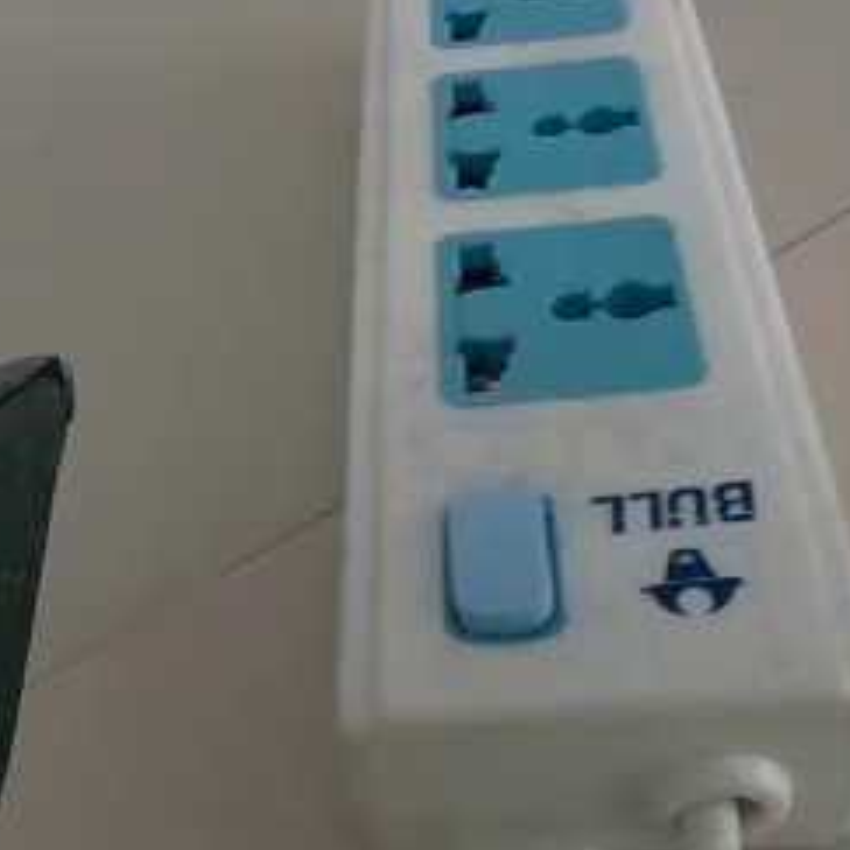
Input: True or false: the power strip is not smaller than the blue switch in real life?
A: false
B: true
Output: B
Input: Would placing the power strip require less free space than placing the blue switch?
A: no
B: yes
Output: A
